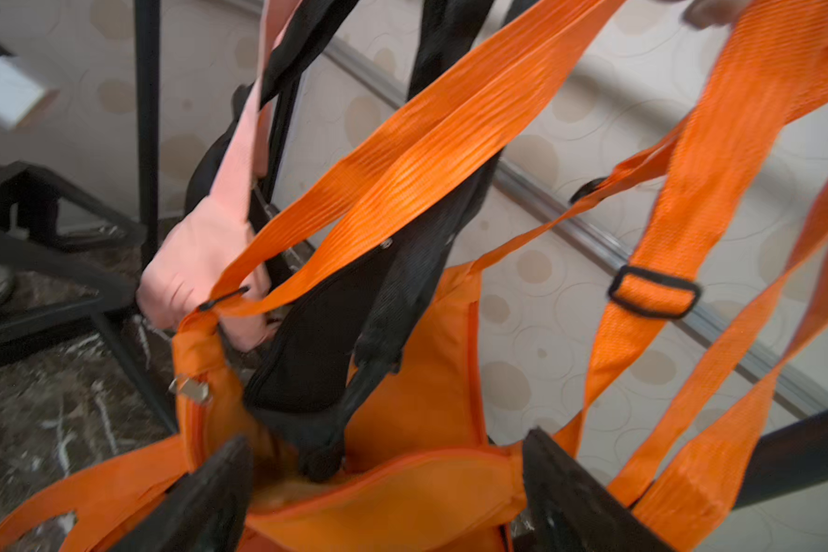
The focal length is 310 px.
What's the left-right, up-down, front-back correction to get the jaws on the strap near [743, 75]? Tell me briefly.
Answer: 13 cm to the right, 10 cm up and 7 cm forward from the fingertips.
